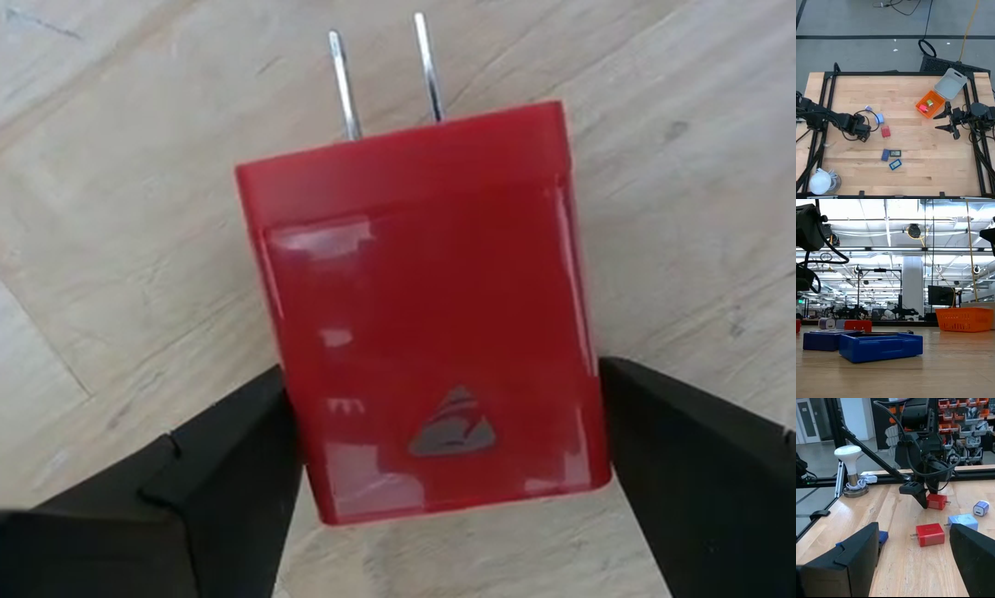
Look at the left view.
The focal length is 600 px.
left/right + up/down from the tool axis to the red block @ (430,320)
To line the gripper up with the red block @ (430,320), it should move 6 mm to the left and 21 mm up.
